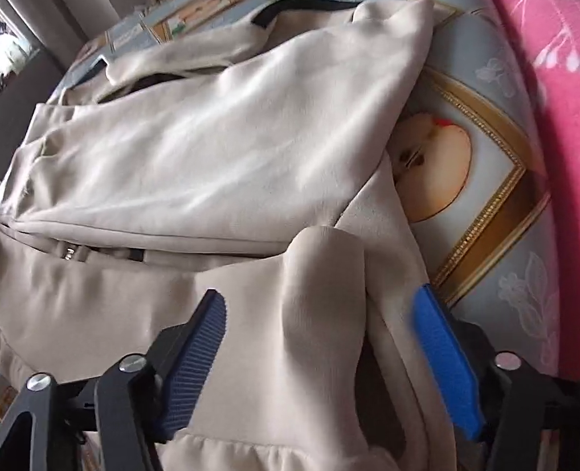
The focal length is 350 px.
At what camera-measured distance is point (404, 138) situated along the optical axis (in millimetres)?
178

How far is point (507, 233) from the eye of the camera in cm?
13.5

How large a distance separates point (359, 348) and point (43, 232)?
269 mm

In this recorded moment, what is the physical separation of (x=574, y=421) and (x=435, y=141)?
0.15 metres

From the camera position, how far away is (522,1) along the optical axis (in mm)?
204

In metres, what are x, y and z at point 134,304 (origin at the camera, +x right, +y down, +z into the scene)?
(-0.091, 0.041, 0.188)

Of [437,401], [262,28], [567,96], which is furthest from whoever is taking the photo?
[262,28]

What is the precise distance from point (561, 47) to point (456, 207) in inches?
6.62

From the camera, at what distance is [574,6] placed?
6.63 inches

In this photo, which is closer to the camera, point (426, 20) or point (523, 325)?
point (523, 325)

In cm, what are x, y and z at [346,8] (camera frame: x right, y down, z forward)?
(4.7, -19.9, 25.9)

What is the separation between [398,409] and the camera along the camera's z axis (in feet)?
0.36

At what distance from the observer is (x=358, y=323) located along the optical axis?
125mm

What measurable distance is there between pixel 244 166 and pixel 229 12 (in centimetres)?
29.9

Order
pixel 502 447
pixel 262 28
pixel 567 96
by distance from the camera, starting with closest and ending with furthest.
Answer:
pixel 502 447
pixel 567 96
pixel 262 28

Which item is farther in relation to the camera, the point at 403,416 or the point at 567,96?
the point at 567,96

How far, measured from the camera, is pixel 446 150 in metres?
0.16

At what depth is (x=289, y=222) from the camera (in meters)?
0.16

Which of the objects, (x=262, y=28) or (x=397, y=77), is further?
(x=262, y=28)

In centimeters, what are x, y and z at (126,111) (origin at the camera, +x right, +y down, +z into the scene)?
(-15.7, -11.3, 29.1)

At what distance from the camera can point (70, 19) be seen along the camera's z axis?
4.220ft

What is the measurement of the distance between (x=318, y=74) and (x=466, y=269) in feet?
0.49

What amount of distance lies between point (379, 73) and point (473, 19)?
11.1cm
